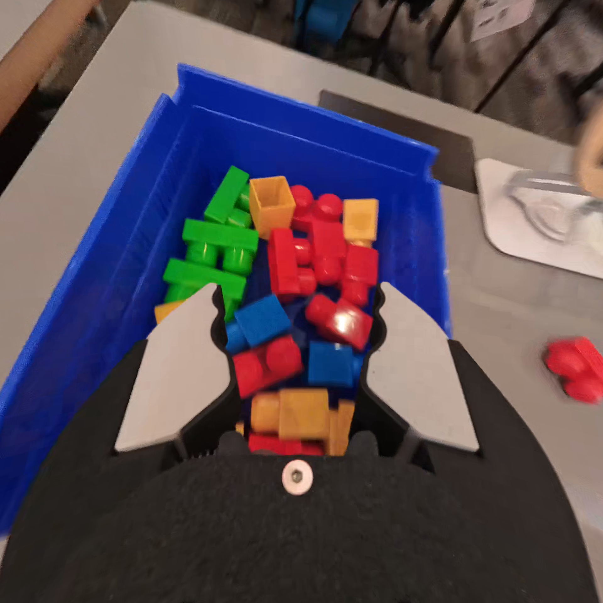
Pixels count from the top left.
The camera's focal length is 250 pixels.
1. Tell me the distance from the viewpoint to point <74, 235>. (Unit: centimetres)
about 22.9 centimetres
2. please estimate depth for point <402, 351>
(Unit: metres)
about 0.083 metres
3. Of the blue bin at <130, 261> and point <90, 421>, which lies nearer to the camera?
point <90, 421>
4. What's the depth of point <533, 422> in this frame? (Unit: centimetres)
about 26.6 centimetres
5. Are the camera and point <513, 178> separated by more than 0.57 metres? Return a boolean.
false
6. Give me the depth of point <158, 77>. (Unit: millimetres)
about 310 millimetres
